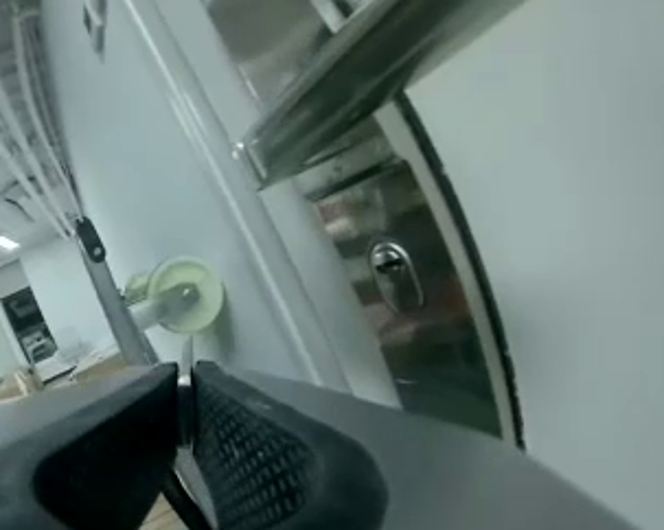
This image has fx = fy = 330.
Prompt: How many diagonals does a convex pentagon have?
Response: Five diagonals

Prompt: The keyhole near [391, 268] nearer to the lens than pixel [325, 88]? Answer yes or no.
Response: no

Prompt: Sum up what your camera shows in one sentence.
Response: It shows your gripper close to a metal handle and a shiny lock plate on a pale surface, with part of a room behind at the left.

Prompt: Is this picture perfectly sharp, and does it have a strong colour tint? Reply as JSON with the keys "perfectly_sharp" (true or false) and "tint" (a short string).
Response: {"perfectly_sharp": false, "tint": "slightly greenish-grey"}

Prompt: Do you think pixel [474, 255] or pixel [279, 364] is closer to the camera?
Response: pixel [474, 255]

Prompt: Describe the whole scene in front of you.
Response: Your dark gripper fingers are at the bottom of a tilted view, close to a pale surface with a metal handle and a shiny plate holding a keyhole. To the left of the plate there is a round, pale green object. A room with a light on the ceiling can be seen in the background at the far left.

Prompt: How far apart are the keyhole near [391, 268] and pixel [474, 255] in real space, point to point (mm)?
Response: 42

Prompt: Of pixel [279, 333] and pixel [259, 344], which is a longer way from the camera?
Response: pixel [259, 344]

